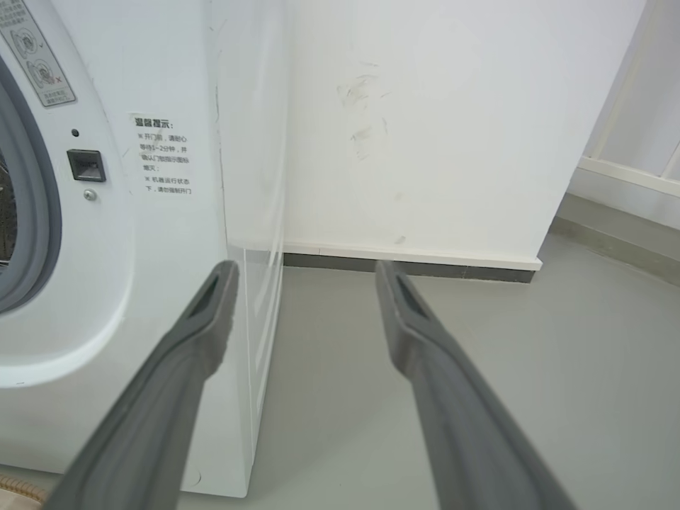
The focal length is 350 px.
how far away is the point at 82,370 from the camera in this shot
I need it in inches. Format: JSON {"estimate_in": 12.4}
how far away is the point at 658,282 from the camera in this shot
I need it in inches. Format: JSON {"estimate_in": 43.0}
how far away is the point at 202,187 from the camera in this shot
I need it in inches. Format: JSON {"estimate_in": 8.7}
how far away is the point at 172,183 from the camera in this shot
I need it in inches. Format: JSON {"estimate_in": 8.5}
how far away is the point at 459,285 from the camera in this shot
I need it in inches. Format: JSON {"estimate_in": 39.0}
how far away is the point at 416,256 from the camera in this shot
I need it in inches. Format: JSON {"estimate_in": 37.8}
